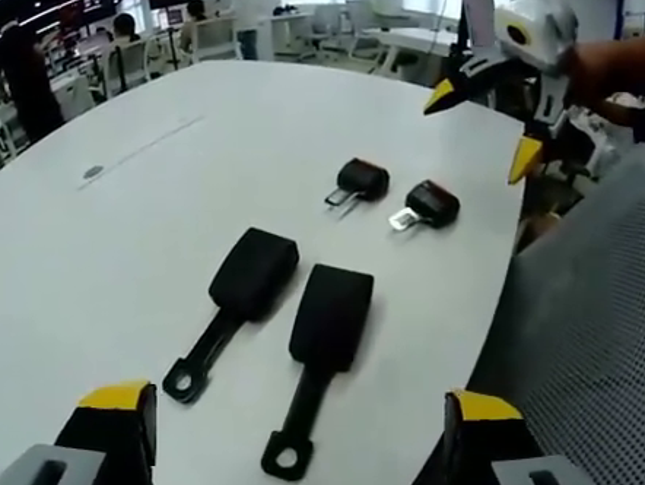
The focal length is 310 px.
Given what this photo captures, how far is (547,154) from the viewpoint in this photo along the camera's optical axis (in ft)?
0.77

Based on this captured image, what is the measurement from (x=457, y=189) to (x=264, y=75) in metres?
0.63

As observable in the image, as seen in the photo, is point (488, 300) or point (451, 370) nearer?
point (451, 370)

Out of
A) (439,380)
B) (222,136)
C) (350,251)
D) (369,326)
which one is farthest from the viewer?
(222,136)

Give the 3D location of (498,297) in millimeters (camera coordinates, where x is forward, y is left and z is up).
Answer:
(260, -169, -52)

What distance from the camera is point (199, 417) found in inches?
7.32

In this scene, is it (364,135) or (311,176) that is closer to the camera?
(311,176)

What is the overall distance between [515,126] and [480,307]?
1.719 ft

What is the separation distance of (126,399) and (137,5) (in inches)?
207.86

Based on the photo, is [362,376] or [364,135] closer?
[362,376]

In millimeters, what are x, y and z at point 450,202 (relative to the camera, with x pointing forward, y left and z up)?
(321, -142, 44)

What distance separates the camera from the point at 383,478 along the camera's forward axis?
0.16 m

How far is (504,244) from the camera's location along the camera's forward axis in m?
0.31

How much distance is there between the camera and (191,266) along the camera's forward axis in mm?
282

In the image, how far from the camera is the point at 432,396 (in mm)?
200

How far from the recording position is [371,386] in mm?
208

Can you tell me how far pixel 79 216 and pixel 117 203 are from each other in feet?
0.21

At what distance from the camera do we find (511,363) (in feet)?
0.70

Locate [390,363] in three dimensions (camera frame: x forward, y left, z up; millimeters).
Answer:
(220, -53, -91)

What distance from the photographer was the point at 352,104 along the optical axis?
1.866ft

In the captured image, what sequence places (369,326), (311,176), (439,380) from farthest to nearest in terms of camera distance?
1. (311,176)
2. (369,326)
3. (439,380)

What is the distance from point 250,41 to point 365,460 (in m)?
4.33

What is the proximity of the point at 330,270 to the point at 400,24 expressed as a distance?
14.808 ft
